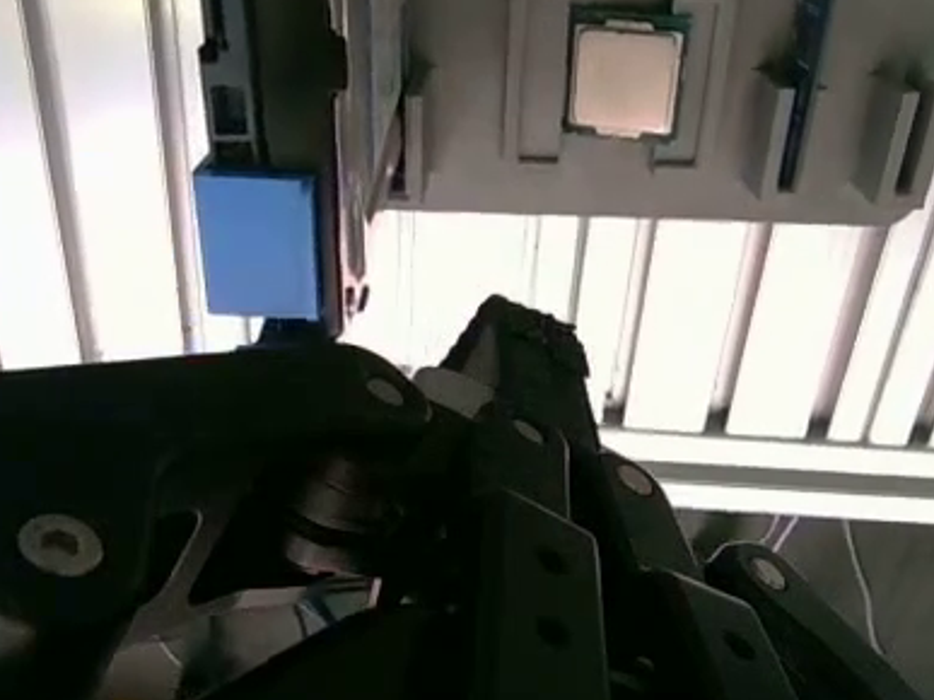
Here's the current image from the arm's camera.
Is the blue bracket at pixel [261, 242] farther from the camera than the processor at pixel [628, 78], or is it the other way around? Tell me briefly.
the processor

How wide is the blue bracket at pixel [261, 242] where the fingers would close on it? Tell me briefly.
My estimate is 21 mm.

